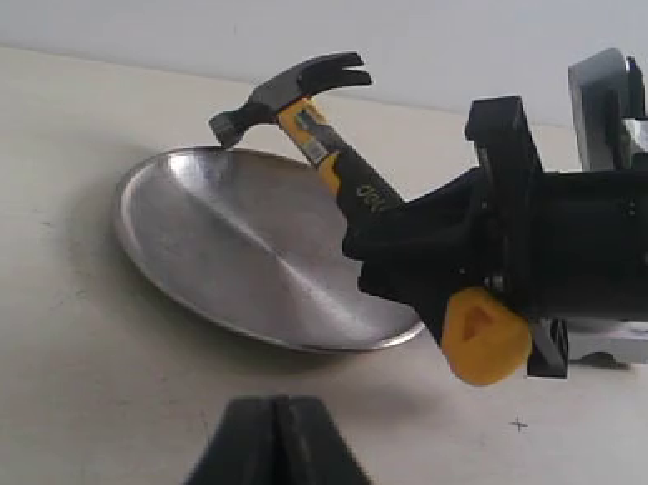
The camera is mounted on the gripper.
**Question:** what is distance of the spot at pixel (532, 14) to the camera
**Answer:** 776 millimeters

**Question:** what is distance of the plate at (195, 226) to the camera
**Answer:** 496 millimeters

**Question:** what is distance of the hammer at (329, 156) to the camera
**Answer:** 441 millimeters

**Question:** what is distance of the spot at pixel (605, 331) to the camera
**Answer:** 501 millimeters

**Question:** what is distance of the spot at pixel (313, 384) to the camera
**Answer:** 417 millimeters

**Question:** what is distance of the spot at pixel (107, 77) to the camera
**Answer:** 639 millimeters

